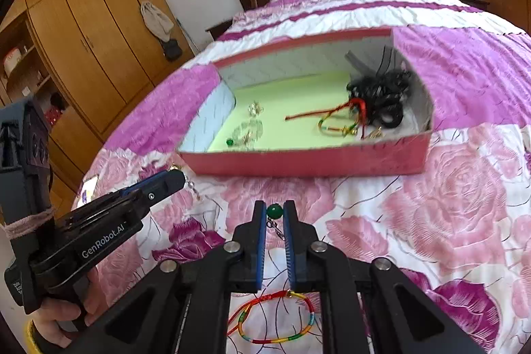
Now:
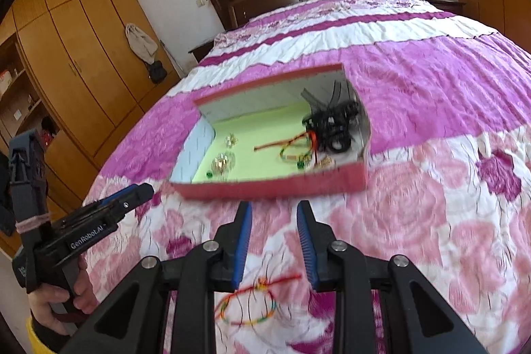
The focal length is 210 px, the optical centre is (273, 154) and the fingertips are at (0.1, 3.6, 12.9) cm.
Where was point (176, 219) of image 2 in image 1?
[184, 198]
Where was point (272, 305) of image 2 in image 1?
[309, 319]
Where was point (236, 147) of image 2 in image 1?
[262, 116]
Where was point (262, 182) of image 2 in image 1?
[300, 154]
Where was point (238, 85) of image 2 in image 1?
[269, 45]
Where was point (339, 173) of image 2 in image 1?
[402, 146]
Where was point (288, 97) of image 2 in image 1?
[326, 63]
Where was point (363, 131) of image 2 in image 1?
[414, 106]
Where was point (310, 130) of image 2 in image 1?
[356, 98]
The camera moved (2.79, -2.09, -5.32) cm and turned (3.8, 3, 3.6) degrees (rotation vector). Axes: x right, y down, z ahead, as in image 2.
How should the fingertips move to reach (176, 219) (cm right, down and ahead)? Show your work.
In image 1: (184, 198)
Lens distortion: too large to triangulate
Depth ≈ 28.0 cm
Right of the camera ≈ -14.4 cm
Down from the camera ≈ 9.7 cm
Offset = (right, down, depth) - fingertips = (-14.4, 9.7, 28.0) - (0.1, 3.6, 12.9) = (-14.5, 6.1, 15.1) cm
Between the fingers? no
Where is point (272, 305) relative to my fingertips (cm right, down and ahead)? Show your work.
In image 1: (309, 319)
Lens distortion: too large to triangulate
Depth ≈ 15.6 cm
Right of the camera ≈ -0.1 cm
Down from the camera ≈ 13.9 cm
Offset = (right, down, depth) - fingertips = (-0.1, 13.9, 15.6) - (0.1, 3.6, 12.9) = (-0.2, 10.3, 2.7) cm
Between the fingers? no
